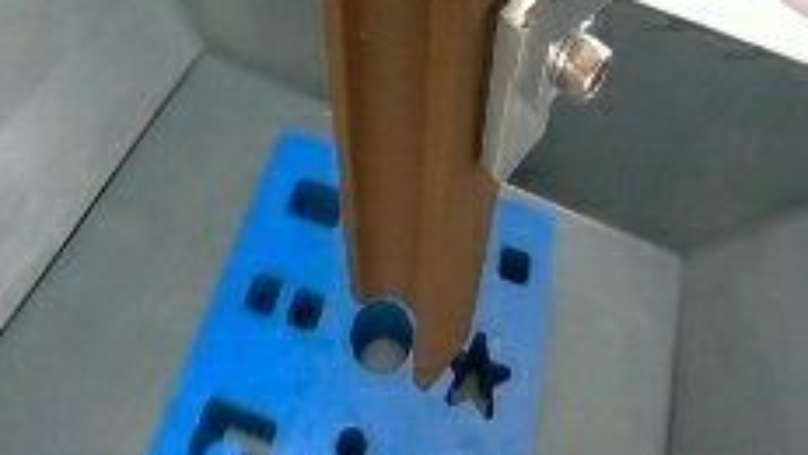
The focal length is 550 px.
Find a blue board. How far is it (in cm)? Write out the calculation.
Position in the image: (295, 439)
Edges: (202, 335), (534, 434)
Size in the image = √((534 − 202)² + (434 − 335)²) = 346 px
True size ≈ 22.6 cm
Depth = focal length × true size / size in the image = 550 × 22.6 / 346 = 35.9 cm
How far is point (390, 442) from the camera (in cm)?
34.1
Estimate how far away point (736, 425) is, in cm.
35.9
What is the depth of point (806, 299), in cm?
36.6
